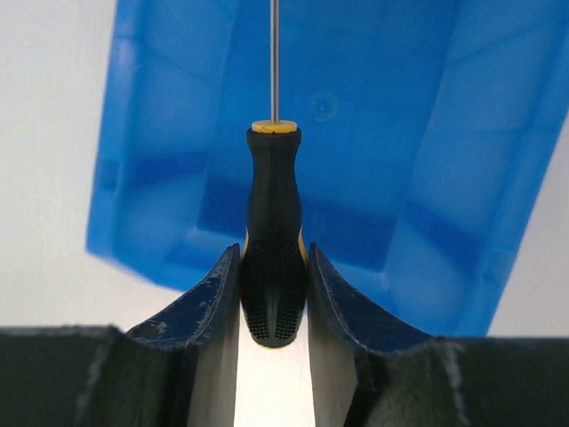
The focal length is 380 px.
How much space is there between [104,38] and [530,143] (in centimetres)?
23.7

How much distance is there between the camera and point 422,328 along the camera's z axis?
0.564 ft

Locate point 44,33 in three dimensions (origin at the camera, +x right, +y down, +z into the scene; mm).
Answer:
(-150, -113, 236)

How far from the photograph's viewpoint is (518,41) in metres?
0.144

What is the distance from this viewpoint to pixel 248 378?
0.273 m

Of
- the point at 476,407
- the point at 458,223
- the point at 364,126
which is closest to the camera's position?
the point at 476,407

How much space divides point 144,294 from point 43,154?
0.116 metres

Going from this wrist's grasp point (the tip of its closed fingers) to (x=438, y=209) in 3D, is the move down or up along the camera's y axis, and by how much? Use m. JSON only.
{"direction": "up", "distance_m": 0.019}

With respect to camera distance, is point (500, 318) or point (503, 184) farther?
point (500, 318)

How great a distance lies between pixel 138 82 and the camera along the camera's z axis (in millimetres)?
133

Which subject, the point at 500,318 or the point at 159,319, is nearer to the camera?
the point at 159,319

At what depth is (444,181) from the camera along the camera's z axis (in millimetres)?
185

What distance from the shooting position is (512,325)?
0.251 m

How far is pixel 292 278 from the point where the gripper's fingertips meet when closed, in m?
0.016

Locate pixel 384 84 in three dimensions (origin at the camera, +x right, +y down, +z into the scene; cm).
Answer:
(5.9, -7.6, 22.7)

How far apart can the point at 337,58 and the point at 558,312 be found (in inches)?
8.44

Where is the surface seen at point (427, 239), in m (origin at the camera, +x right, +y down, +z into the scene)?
(0.071, 0.013, 0.192)

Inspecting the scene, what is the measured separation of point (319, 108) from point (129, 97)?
0.420 feet

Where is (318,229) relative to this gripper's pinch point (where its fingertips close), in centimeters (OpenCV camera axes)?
(2.5, -0.6, 9.9)

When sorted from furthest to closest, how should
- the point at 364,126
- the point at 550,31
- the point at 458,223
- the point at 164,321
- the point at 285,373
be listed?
the point at 285,373, the point at 364,126, the point at 458,223, the point at 550,31, the point at 164,321

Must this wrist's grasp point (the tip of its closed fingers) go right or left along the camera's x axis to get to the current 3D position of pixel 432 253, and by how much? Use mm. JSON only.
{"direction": "right", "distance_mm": 73}

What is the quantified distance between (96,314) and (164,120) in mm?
179

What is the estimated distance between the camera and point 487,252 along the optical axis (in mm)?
133

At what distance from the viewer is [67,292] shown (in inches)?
10.66

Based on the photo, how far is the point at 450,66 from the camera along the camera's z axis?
0.215 meters

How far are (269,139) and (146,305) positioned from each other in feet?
0.647

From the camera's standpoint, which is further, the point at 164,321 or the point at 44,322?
the point at 44,322
